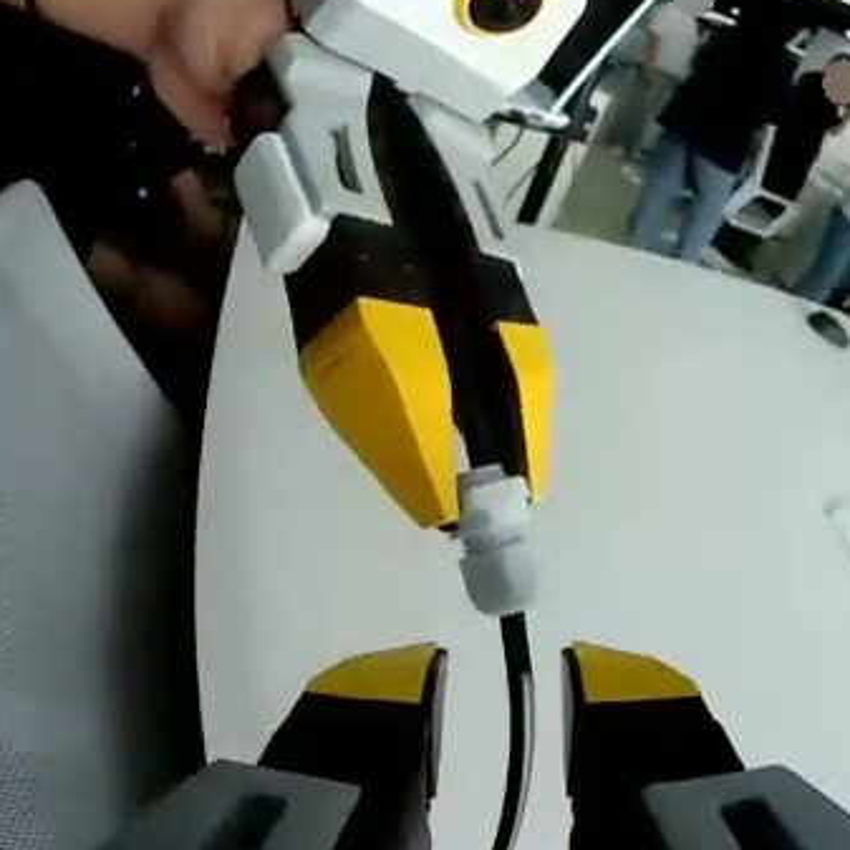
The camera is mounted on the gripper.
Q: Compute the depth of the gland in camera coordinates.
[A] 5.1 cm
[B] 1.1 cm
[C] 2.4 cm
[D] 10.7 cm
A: [D]
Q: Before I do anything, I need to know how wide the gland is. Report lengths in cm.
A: 1.5 cm
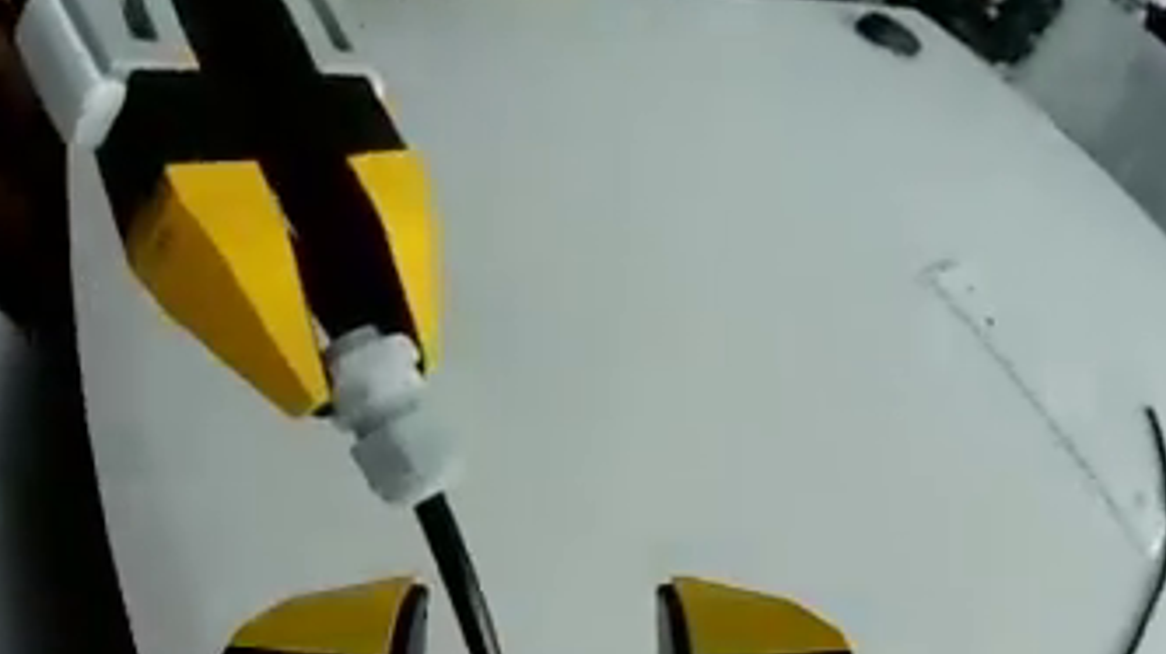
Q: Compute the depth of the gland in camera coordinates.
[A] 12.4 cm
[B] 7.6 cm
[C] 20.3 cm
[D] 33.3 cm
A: [A]
